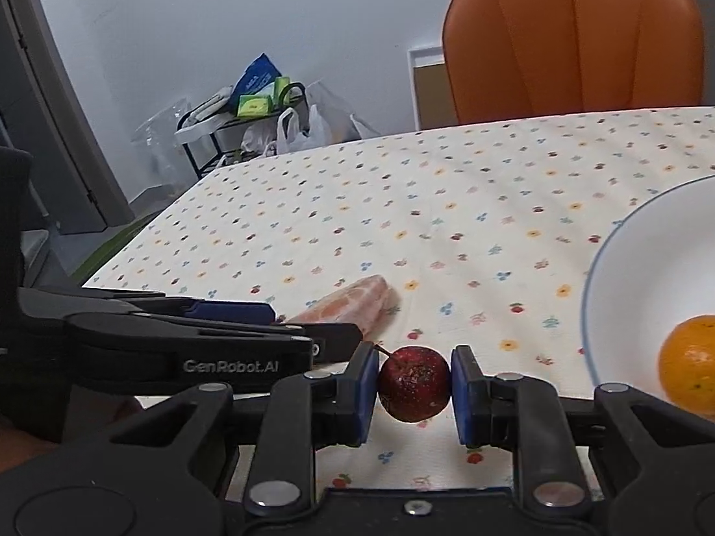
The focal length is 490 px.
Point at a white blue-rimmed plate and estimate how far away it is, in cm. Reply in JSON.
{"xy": [619, 259], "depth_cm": 20.2}
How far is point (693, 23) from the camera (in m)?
0.63
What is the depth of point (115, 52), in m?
2.10
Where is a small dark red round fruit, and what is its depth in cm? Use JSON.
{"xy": [413, 383], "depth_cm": 12.1}
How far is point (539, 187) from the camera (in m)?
0.34
